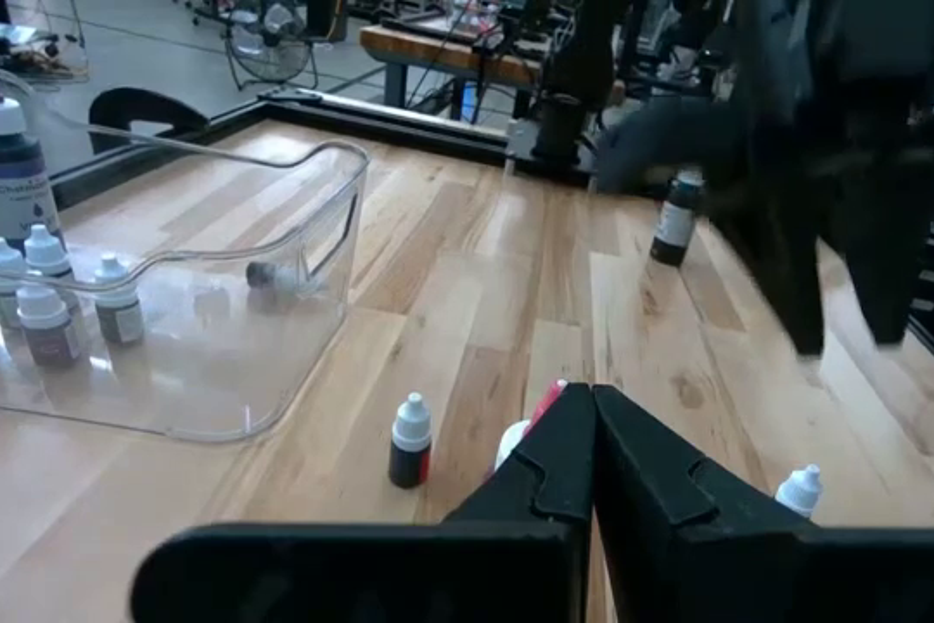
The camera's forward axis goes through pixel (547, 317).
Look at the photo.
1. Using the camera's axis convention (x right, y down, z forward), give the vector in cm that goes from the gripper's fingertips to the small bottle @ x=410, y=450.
(-7.3, 4.2, 14.8)
